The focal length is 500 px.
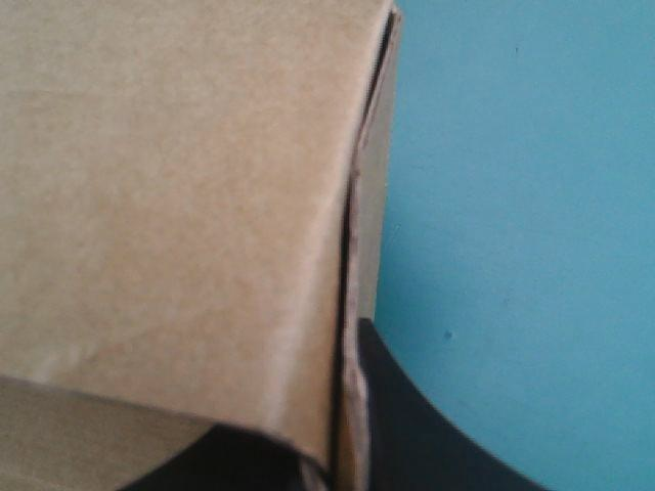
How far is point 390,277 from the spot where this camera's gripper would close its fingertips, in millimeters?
173

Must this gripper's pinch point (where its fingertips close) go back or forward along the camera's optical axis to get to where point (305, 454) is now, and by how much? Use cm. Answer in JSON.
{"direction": "back", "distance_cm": 5.4}

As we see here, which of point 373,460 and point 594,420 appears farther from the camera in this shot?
point 594,420

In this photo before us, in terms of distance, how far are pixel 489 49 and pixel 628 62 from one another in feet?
0.249

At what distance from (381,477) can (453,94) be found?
0.266m

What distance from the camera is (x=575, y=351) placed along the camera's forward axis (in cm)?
27.7

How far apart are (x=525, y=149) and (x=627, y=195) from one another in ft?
0.194

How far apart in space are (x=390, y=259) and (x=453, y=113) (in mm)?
93

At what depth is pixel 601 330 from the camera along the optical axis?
27.6 centimetres

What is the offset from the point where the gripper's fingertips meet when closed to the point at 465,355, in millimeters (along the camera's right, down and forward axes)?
(76, 42, 161)

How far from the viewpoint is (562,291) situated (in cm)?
28.0

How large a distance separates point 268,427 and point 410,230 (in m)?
0.235

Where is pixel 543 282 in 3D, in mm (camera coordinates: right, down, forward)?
(120, 34, 281)

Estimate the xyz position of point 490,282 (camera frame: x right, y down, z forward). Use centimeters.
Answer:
(9.2, 3.4, 28.5)

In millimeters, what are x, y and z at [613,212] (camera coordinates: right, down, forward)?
(157, -5, 280)

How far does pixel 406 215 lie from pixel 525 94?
96 mm

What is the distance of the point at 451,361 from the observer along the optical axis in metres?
0.284

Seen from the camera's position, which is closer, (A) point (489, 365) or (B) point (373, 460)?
(B) point (373, 460)

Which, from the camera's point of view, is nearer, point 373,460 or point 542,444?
point 373,460

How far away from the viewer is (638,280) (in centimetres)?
27.6

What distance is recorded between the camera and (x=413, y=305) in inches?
11.37

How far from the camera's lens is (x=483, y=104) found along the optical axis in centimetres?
29.4

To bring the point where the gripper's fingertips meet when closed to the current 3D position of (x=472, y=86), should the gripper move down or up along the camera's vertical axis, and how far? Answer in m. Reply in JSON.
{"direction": "up", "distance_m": 0.111}

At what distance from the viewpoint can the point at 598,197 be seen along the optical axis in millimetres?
282

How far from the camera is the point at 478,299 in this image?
0.285 metres
